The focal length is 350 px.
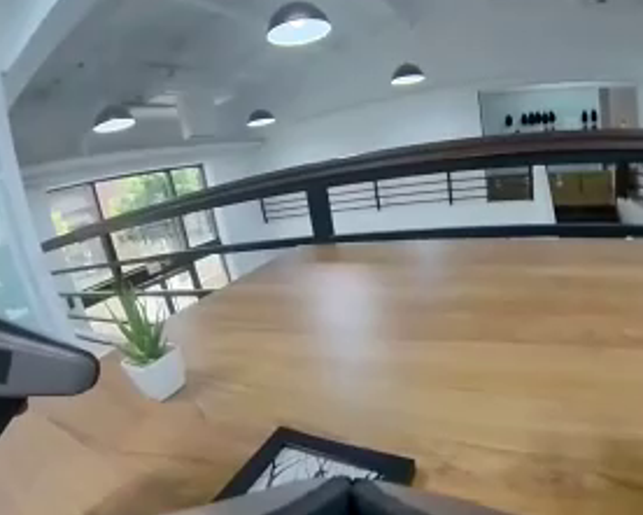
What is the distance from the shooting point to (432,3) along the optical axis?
423.2 cm

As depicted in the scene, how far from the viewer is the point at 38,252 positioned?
1961mm

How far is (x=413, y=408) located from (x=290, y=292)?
1.242 feet

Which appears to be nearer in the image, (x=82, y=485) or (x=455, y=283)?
(x=82, y=485)

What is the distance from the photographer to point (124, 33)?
3.506 metres

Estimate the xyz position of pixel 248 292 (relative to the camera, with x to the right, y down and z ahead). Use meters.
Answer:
(-0.139, 0.064, 0.657)

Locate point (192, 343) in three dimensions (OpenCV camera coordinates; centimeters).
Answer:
(-18.3, 11.7, 47.2)

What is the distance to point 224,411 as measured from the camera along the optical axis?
0.307 metres

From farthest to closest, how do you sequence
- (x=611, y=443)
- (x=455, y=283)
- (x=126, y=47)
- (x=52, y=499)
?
(x=126, y=47) > (x=455, y=283) > (x=52, y=499) > (x=611, y=443)

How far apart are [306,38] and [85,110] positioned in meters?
3.447

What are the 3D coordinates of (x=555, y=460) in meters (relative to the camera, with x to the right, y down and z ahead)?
(0.153, 0.129, 0.178)

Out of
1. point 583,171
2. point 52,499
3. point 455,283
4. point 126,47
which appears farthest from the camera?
point 583,171

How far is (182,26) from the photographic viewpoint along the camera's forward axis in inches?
149.23

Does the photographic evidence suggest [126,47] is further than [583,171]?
No

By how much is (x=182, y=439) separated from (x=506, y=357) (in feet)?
1.021

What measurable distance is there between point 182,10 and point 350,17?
212.4 centimetres

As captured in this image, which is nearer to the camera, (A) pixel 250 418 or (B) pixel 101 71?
(A) pixel 250 418

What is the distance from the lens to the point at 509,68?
475.3 cm

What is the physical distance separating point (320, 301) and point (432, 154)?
0.524 metres

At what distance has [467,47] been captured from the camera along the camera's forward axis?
15.558ft

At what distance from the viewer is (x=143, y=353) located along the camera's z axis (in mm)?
339

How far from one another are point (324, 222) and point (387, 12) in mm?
4692

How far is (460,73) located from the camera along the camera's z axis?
5.091m
